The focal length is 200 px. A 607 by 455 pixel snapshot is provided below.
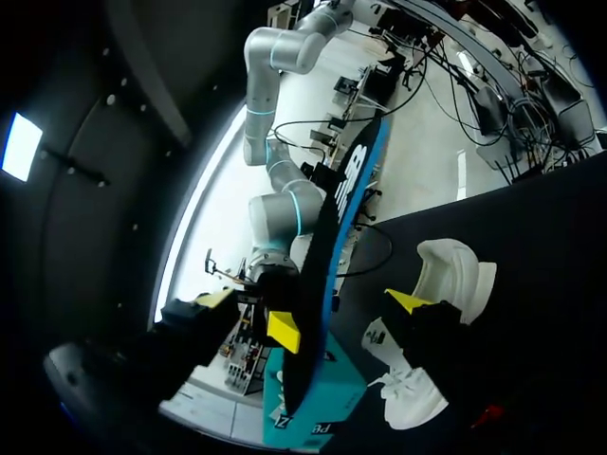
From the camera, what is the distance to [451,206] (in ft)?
1.05

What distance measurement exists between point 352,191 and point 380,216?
2.45 meters

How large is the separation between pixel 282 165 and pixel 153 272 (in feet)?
11.71

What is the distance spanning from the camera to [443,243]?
213 millimetres

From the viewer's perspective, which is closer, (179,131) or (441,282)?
(441,282)

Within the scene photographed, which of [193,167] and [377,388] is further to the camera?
[193,167]

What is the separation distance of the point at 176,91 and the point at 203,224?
241.7cm

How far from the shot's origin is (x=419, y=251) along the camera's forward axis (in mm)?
228

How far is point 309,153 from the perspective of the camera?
3.66 meters

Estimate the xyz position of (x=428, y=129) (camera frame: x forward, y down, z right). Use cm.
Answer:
(183.6, -109.8, 140.6)

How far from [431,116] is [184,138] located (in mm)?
3616

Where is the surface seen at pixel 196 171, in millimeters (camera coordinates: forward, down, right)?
(2780, -840, -1782)

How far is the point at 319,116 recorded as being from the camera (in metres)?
3.78

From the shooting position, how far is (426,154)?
1.78m

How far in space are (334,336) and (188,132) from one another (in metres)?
3.46

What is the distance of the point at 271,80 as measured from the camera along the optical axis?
43.8 centimetres

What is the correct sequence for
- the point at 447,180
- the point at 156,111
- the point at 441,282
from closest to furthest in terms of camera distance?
the point at 441,282
the point at 447,180
the point at 156,111

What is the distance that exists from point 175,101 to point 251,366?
4.72m

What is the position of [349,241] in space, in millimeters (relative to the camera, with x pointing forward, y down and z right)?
(3147, 285, 667)

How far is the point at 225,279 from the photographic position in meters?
3.09

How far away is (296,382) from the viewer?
122 mm

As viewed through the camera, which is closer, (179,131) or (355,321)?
(355,321)

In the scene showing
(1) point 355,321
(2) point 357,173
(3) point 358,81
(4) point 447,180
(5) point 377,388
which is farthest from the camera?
(3) point 358,81
